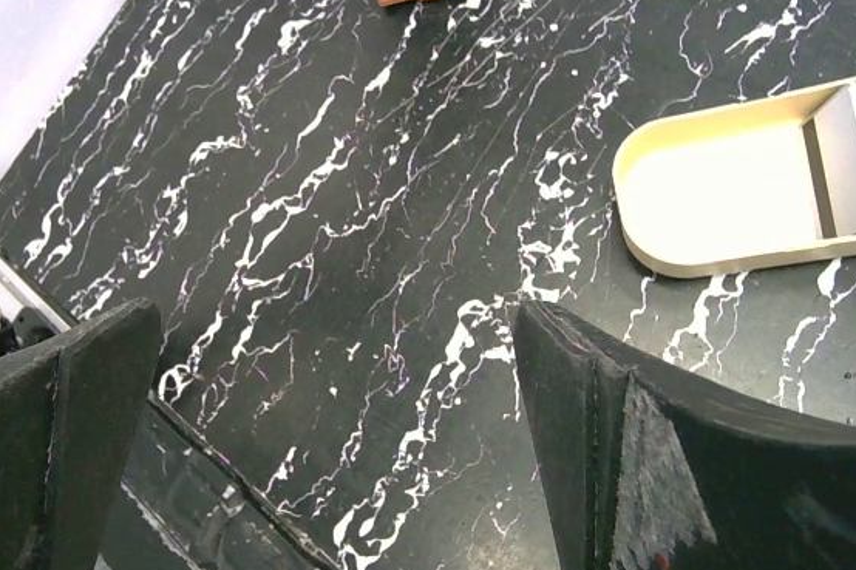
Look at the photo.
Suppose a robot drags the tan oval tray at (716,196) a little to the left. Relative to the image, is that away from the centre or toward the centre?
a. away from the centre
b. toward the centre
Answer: b
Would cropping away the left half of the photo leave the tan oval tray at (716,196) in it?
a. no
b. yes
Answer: b
